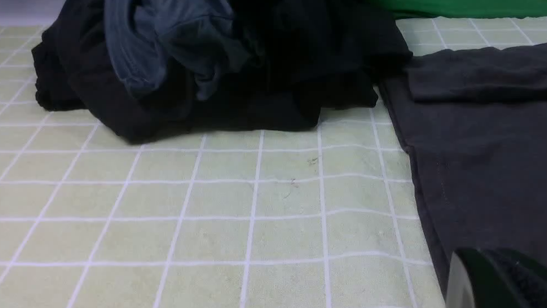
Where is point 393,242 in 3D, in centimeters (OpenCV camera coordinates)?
(7.5, 5.6, 30.8)

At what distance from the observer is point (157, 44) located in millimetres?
364

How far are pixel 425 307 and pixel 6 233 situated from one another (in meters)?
0.266

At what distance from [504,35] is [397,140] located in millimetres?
261

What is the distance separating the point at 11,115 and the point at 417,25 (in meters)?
0.447

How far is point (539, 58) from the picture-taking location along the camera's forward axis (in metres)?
0.475

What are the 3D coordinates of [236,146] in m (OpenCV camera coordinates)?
(-0.029, -0.006, 0.403)

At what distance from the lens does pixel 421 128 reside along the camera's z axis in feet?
1.348

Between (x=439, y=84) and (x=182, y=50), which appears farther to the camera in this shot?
(x=439, y=84)

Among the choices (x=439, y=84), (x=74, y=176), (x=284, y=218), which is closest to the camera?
(x=284, y=218)

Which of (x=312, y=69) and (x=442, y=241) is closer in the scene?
(x=442, y=241)

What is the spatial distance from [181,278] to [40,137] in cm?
21.1

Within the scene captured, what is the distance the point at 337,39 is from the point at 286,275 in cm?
20.5

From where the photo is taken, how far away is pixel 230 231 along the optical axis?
12.83 inches

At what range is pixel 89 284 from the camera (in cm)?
29.6

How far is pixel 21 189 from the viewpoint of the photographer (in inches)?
14.65

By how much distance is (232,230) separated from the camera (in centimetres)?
32.6

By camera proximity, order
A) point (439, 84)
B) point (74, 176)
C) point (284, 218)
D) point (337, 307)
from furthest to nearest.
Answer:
1. point (439, 84)
2. point (74, 176)
3. point (284, 218)
4. point (337, 307)

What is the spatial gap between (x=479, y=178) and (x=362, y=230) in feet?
0.333

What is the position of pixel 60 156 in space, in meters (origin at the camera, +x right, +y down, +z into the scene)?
(-0.168, 0.002, 0.404)

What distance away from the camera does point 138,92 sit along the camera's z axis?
36.6 cm

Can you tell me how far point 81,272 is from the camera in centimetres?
30.4

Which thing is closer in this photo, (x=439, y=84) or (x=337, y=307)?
(x=337, y=307)
